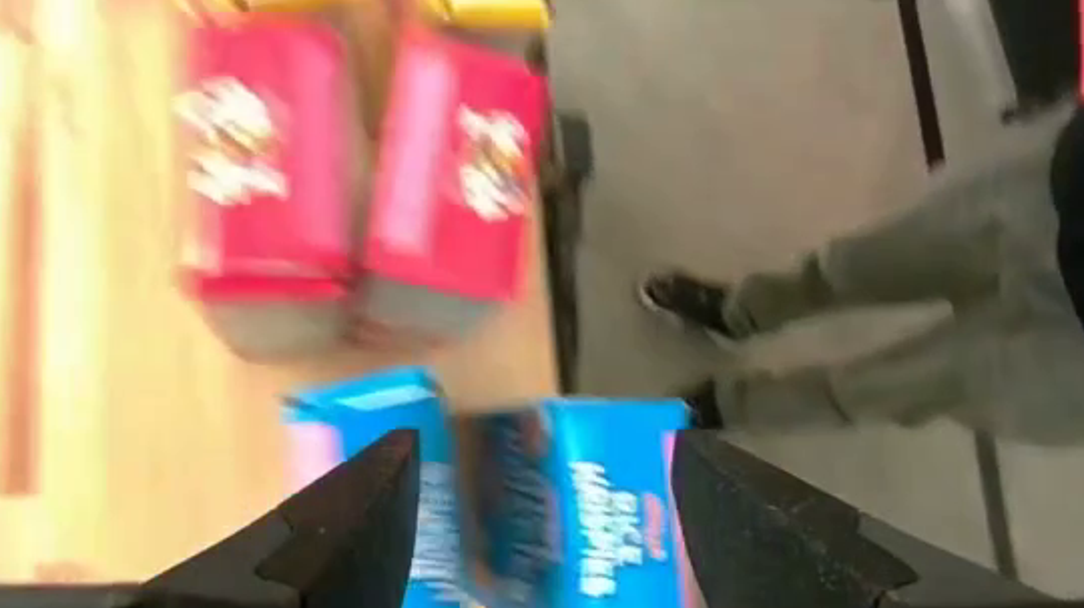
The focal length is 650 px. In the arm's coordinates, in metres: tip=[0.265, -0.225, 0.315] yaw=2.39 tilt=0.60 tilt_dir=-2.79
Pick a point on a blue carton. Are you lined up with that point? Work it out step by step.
Blue carton: pixel (342, 414)
Going straight down, the gripper lands at: (364, 465)
Error right in the image ≈ -0.032 m
Error up in the image ≈ 0.011 m
Image right, in the arm's axes = (cos(yaw), sin(yaw)) = (cos(2.39), sin(2.39)) = (-0.731, 0.683)
Image up, in the arm's axes = (-sin(yaw), cos(yaw)) = (-0.683, -0.731)
Move = error right × image right + error up × image up = -0.032 × (-0.731, 0.683) + 0.011 × (-0.683, -0.731) = (0.016, -0.030) m
New position = tip + move = (0.265, -0.225) + (0.016, -0.030) = (0.281, -0.255) m
Length of the move = √(0.016² + (-0.030)²) = 0.034 m
Lined up (within 0.02 m)? 0.034 ≥ 0.02, so no
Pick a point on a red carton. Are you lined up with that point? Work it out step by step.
Red carton: pixel (454, 203)
Going straight down, the gripper lands at: (364, 465)
Error right in the image ≈ -0.002 m
Error up in the image ≈ 0.073 m
Image right, in the arm's axes = (cos(yaw), sin(yaw)) = (cos(2.39), sin(2.39)) = (-0.731, 0.683)
Image up, in the arm's axes = (-sin(yaw), cos(yaw)) = (-0.683, -0.731)
Move = error right × image right + error up × image up = -0.002 × (-0.731, 0.683) + 0.073 × (-0.683, -0.731) = (-0.048, -0.055) m
New position = tip + move = (0.265, -0.225) + (-0.048, -0.055) = (0.217, -0.280) m
Length of the move = √((-0.048)² + (-0.055)²) = 0.073 m
Lined up (within 0.02 m)? 0.073 ≥ 0.02, so no
